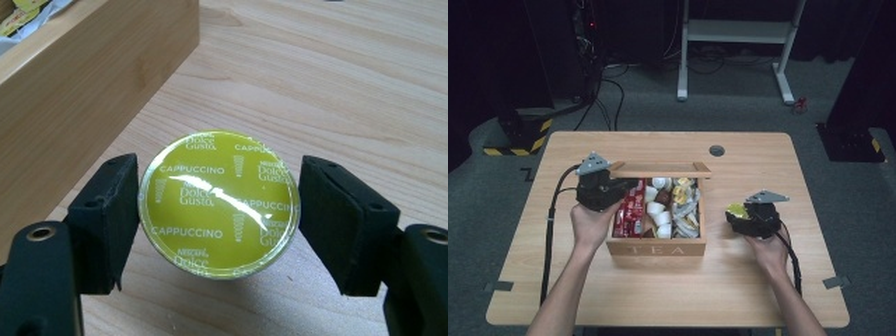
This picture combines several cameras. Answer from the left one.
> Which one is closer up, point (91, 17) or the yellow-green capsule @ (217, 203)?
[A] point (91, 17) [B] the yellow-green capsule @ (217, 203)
[B] the yellow-green capsule @ (217, 203)
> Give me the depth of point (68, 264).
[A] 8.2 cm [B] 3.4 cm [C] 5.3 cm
[C] 5.3 cm
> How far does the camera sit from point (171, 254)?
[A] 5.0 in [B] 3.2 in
[B] 3.2 in
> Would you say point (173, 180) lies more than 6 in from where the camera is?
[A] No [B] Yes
[A] No
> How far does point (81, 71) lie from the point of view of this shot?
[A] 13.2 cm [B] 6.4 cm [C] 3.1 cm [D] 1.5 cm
[A] 13.2 cm
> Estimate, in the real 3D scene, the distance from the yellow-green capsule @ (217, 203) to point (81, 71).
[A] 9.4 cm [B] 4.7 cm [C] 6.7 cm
[A] 9.4 cm
